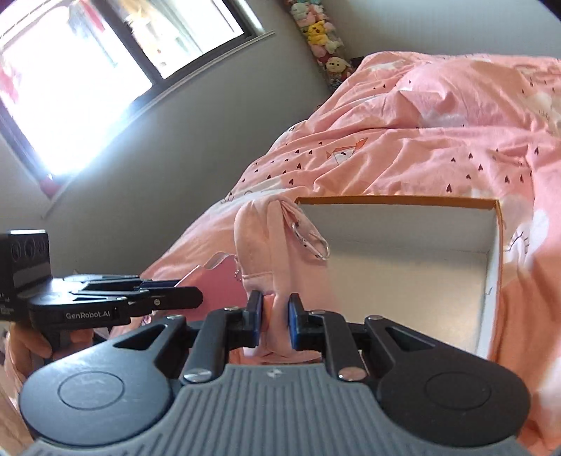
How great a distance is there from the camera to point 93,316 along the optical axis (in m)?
0.140

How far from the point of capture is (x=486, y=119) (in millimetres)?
401

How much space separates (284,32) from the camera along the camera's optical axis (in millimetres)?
1550

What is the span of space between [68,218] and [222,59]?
128.7cm

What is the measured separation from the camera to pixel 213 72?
1.344 meters

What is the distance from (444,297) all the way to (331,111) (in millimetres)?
699

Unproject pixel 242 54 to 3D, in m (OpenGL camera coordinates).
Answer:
(-0.218, 1.194, -1.424)

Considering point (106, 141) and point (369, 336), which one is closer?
point (369, 336)

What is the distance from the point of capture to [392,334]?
0.256 feet

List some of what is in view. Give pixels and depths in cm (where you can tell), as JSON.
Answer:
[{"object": "small pink zip pouch", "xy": [261, 242], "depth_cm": 15.1}, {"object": "window", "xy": [88, 70]}]

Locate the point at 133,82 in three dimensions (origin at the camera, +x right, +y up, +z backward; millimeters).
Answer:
(-843, 911, -1189)

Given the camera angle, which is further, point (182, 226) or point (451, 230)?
point (182, 226)

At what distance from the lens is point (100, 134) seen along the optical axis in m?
1.108

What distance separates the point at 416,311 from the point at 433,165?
0.878ft

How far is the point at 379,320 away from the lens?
0.085m

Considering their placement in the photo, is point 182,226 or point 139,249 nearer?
point 139,249

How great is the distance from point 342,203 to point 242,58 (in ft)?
5.151

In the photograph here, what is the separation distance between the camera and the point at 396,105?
1.859 ft
